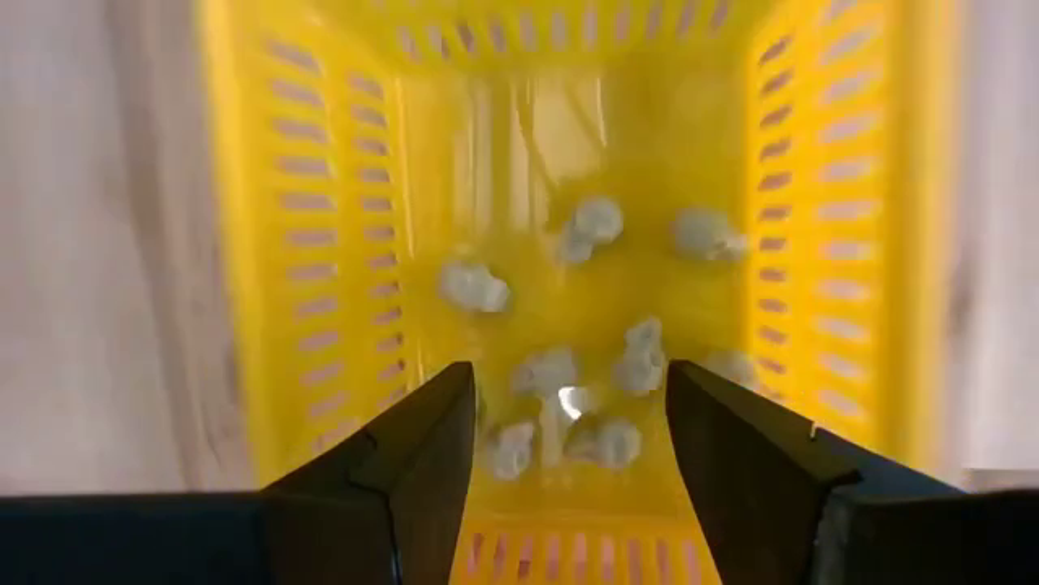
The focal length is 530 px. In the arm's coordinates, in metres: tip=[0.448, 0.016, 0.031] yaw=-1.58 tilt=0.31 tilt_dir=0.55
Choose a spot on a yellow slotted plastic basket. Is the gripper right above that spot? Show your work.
Yellow slotted plastic basket: pixel (427, 121)
Where the gripper would land: (589, 349)
Error right in the picture ~ -0.044 m
Error up in the picture ~ 0.061 m
Picture right, in the arm's axes = (cos(yaw), sin(yaw)) = (cos(-1.58), sin(-1.58)) = (-0.009, -1.000)
Picture up, in the arm's axes = (-sin(yaw), cos(yaw)) = (1.000, -0.009)
Move = error right * picture right + error up * picture up = -0.044 * (-0.009, -1.000) + 0.061 * (1.000, -0.009) = (0.061, 0.043) m
Target = tip + move = (0.448, 0.016) + (0.061, 0.043) = (0.509, 0.059) m
Distance to move = sqrt(0.061**2 + 0.043**2) = 0.075 m
Lined up (within 0.02 m)? 0.075 >= 0.02, so no
